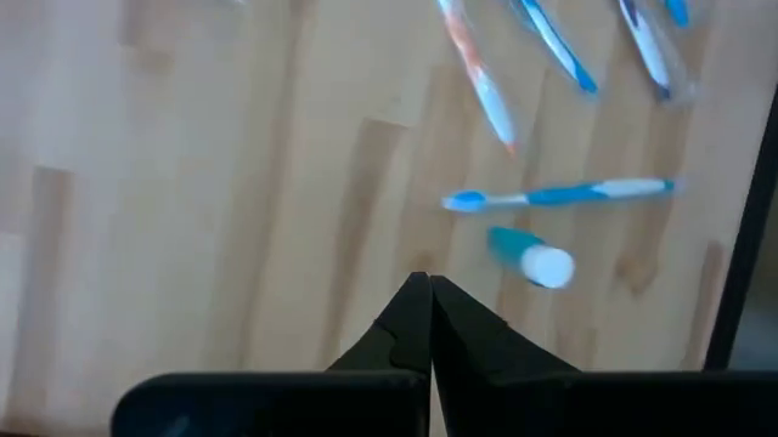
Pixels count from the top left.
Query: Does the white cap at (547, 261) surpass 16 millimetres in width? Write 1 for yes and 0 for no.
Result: 1
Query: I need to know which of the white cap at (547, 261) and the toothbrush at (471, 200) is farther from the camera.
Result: the toothbrush
